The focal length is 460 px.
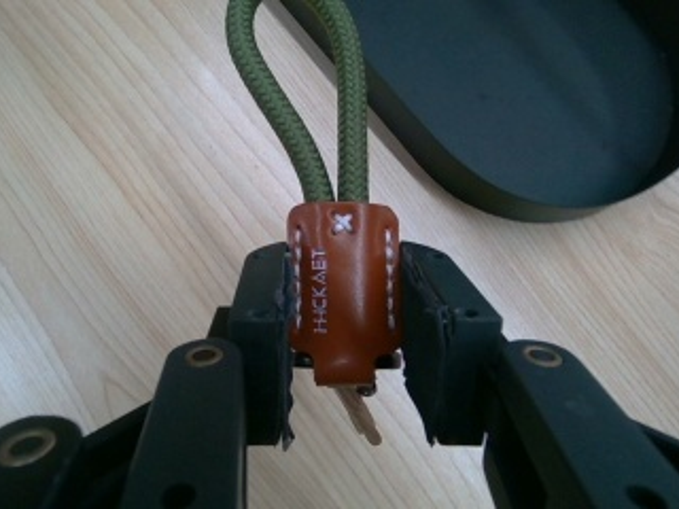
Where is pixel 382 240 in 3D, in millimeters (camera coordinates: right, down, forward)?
(9, -3, 97)

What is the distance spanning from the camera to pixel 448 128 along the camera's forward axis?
241 millimetres

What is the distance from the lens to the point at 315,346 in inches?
3.66

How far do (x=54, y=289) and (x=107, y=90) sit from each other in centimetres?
10.6

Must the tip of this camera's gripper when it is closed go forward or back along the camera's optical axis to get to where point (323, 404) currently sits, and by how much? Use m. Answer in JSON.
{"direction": "forward", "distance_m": 0.099}

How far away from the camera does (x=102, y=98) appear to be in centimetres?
23.0

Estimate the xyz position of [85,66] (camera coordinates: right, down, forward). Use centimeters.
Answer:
(-13.4, -9.9, 23.2)

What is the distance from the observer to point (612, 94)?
0.252 metres

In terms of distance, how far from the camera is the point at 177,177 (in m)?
0.226

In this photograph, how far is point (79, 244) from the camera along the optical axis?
21.5 centimetres

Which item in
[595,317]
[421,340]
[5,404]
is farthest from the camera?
[595,317]

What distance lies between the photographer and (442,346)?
77 millimetres

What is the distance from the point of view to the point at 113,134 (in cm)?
22.7

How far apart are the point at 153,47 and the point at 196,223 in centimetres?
10.1

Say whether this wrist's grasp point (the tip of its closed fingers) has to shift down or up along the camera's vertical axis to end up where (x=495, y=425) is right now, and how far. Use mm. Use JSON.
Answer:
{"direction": "down", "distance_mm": 21}

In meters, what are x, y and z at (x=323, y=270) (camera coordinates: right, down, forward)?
(-0.003, 0.003, 0.094)

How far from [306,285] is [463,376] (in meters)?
0.035

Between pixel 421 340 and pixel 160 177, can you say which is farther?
pixel 160 177

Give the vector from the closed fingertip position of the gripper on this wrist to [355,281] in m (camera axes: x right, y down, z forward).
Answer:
(0.003, -0.001, -0.019)

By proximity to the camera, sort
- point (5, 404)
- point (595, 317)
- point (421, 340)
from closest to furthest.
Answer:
point (421, 340)
point (5, 404)
point (595, 317)

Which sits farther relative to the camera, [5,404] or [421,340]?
[5,404]

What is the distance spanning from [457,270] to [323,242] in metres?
0.027

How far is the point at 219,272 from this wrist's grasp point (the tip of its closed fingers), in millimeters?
121

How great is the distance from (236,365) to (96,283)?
177 millimetres

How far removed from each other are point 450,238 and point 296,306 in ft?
0.501

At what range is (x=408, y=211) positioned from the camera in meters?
0.232

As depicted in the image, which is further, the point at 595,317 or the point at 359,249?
the point at 595,317
